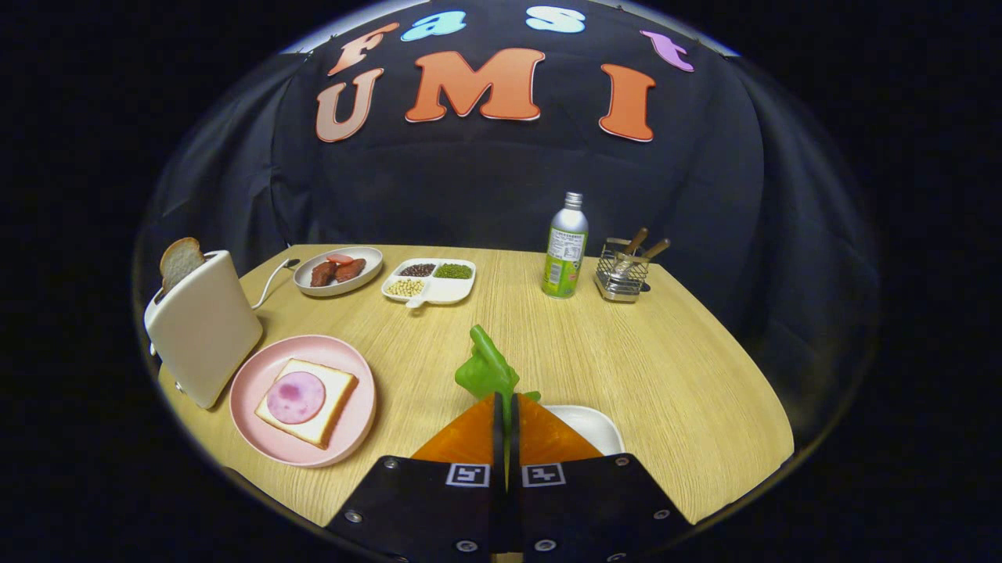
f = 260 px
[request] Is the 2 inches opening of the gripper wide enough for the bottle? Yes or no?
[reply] no
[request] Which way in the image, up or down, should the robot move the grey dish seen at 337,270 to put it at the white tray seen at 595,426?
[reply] down
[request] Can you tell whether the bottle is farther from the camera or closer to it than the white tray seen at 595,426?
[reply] farther
